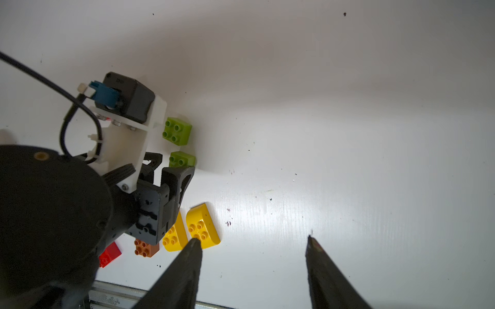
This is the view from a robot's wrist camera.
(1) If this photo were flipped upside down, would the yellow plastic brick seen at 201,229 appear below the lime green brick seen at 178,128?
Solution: no
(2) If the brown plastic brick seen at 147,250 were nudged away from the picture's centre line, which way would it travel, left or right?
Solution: left
